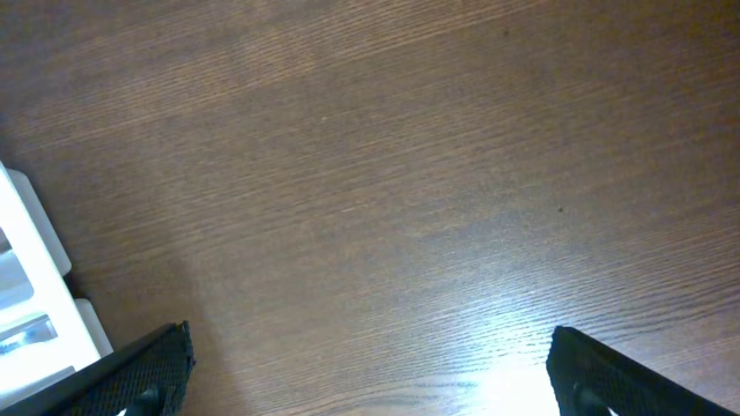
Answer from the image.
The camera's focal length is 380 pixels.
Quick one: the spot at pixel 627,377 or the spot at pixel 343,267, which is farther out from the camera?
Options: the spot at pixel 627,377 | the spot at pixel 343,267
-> the spot at pixel 343,267
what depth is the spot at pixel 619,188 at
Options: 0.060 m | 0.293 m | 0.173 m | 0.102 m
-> 0.293 m
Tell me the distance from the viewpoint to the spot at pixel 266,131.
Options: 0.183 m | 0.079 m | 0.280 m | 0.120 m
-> 0.280 m
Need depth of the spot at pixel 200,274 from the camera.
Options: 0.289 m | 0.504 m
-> 0.289 m
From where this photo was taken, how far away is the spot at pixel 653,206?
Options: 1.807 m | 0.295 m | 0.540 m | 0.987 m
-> 0.295 m
